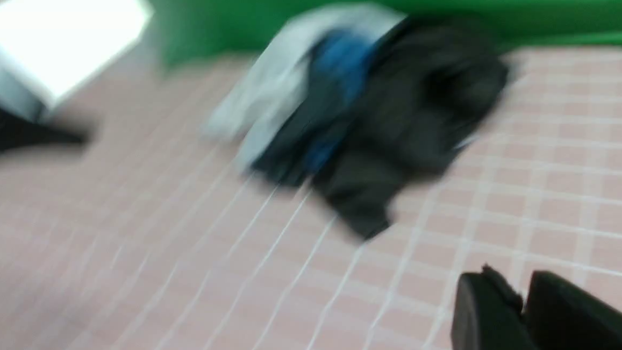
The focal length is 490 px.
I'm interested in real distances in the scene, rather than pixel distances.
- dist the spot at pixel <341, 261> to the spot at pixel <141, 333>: 20.4 cm.
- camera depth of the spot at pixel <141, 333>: 47.4 cm.
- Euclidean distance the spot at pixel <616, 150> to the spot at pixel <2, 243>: 74.2 cm.
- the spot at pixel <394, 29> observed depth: 61.9 cm.
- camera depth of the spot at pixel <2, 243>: 65.7 cm.
